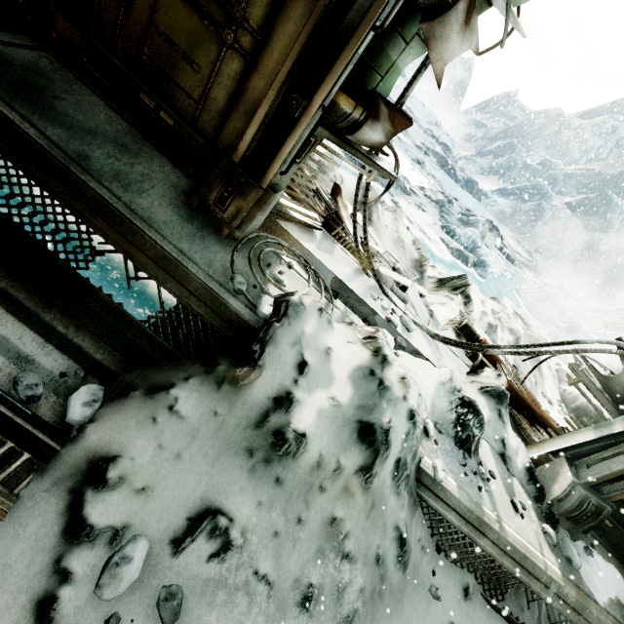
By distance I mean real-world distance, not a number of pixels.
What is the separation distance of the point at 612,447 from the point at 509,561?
145 centimetres

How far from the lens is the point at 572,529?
2.79 metres

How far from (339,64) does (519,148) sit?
61.1 meters

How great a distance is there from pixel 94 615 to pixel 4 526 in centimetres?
48

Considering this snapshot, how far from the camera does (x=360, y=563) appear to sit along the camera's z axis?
171cm

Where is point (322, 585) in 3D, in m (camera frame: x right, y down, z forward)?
(0.05, 1.38, 1.57)

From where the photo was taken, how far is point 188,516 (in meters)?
1.39

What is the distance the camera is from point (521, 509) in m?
2.53

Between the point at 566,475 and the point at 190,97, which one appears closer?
the point at 190,97

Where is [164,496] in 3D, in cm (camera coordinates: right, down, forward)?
(-66, 83, 140)

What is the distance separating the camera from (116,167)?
6.57 feet

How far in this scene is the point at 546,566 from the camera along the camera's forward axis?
2.36m

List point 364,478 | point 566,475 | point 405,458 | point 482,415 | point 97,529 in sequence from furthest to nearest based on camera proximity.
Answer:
point 566,475
point 482,415
point 405,458
point 364,478
point 97,529

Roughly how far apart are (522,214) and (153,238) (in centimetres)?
4559

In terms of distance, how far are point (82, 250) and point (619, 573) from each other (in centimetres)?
530

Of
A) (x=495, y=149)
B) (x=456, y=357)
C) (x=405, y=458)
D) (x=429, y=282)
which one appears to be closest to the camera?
(x=405, y=458)

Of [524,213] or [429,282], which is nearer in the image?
[429,282]

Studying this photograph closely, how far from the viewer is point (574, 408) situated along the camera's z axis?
643 centimetres

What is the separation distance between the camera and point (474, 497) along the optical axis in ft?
7.57

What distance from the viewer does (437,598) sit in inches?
78.6

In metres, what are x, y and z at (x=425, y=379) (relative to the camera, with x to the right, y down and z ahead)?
(0.98, 0.58, 2.69)

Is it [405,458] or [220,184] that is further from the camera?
[220,184]

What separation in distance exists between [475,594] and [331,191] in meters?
4.35
